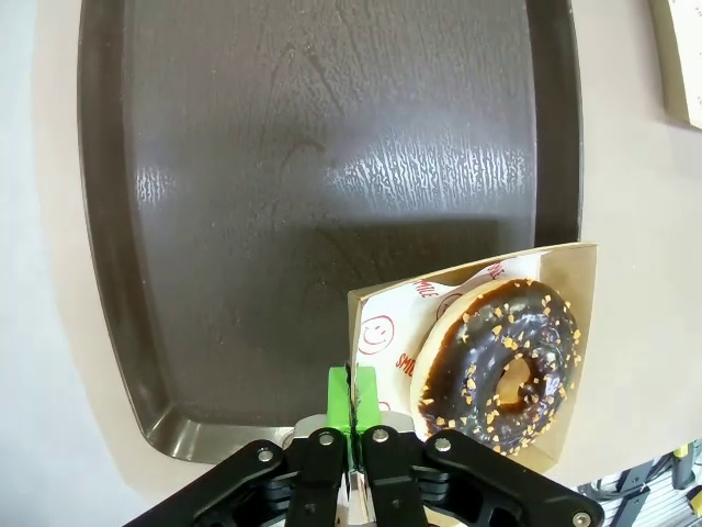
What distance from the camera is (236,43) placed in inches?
7.75

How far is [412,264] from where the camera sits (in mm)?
233

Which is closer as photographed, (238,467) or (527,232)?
(238,467)

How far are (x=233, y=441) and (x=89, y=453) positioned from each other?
165 millimetres

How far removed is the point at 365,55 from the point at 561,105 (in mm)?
116

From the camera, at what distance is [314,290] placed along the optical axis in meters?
0.24

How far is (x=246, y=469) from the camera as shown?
0.09 metres

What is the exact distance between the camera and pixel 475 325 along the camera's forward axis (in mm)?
149

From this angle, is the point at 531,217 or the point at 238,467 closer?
the point at 238,467

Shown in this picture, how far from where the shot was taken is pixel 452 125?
21.1cm

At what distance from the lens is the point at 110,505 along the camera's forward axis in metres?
0.30

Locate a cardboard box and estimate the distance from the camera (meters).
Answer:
(580,317), 0.173 meters

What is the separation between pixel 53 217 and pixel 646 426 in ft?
1.75

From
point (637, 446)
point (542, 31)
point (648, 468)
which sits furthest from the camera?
point (648, 468)

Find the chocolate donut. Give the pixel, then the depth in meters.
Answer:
(498, 361), 0.153 meters

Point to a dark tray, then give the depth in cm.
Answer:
(308, 165), 21.7 cm

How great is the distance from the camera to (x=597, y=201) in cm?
22.7

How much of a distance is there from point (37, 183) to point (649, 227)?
0.45m

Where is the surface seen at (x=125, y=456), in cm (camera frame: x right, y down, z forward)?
(-19.5, 16.3, 28.0)

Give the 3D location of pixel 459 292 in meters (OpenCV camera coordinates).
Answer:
(0.045, 0.010, 0.160)
